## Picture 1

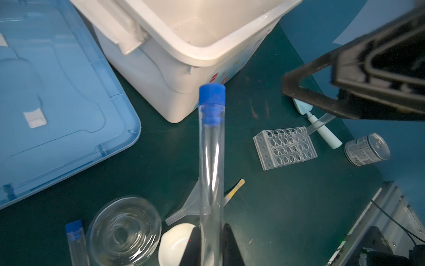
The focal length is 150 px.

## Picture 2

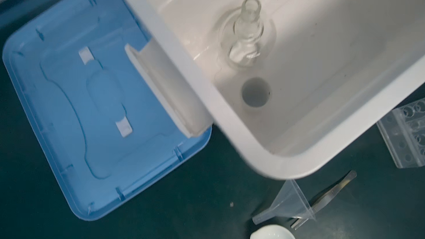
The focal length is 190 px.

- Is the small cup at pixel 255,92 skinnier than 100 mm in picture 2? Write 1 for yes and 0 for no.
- 1
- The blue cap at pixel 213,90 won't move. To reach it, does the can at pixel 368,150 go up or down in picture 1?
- up
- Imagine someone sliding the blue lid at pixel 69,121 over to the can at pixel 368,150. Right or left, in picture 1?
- right
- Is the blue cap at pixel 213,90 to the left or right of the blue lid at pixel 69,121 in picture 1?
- right
